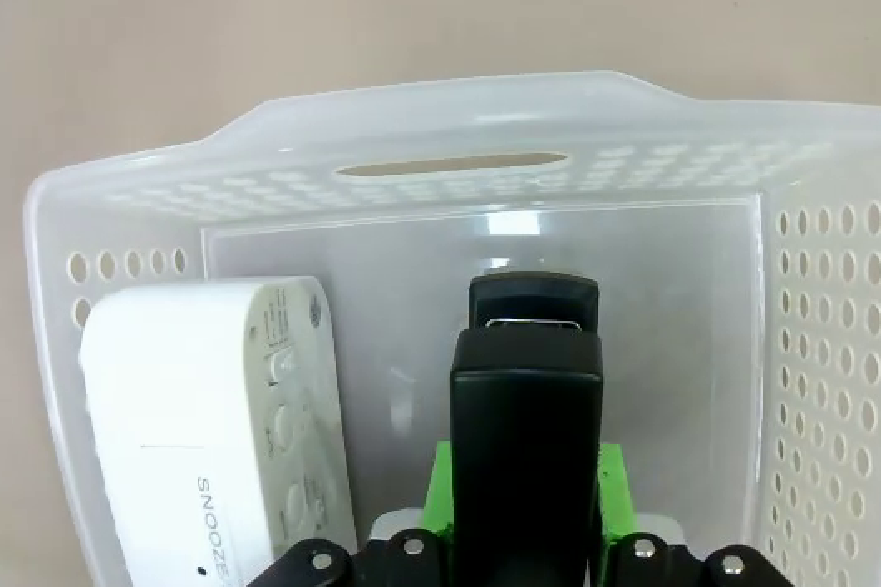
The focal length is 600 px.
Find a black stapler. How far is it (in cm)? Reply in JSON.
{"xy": [524, 386], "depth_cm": 10.5}
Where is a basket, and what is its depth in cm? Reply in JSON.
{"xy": [459, 118], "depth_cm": 12.0}
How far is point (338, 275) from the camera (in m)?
0.20
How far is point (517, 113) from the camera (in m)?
0.12
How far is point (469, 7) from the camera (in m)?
0.19
